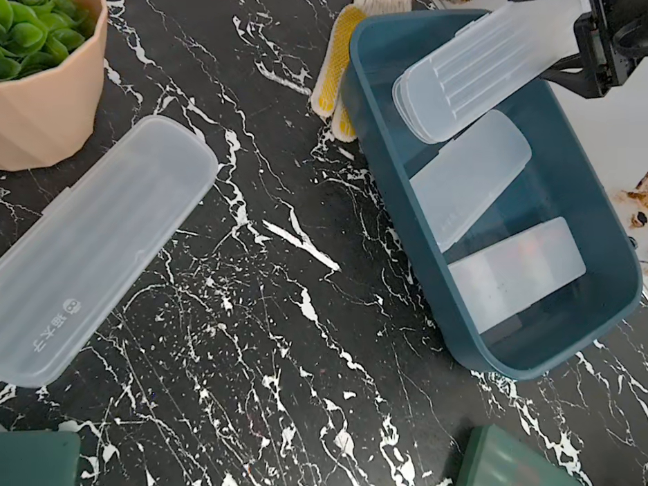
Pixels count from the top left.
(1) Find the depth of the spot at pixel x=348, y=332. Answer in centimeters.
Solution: 42
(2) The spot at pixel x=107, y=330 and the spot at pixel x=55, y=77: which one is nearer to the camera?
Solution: spot at pixel x=55, y=77
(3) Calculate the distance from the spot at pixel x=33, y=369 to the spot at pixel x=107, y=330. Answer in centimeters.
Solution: 5
